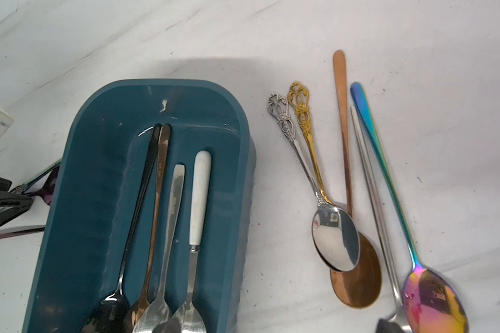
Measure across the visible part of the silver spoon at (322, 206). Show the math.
Real size ≈ 16.3 cm
Edges: (276, 93), (349, 270)
Size in pixels = √((349 − 276)² + (270 − 93)²) = 191 px
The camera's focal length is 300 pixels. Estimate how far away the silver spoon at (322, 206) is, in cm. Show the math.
Depth = focal length × real size / size in pixels = 300 × 16.3 / 191 = 25.6 cm
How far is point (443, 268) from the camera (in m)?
0.237
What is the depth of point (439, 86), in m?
0.265
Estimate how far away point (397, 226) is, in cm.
25.1
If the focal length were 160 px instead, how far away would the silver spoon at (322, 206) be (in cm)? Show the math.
Depth = focal length × real size / size in pixels = 160 × 16.3 / 191 = 13.7 cm
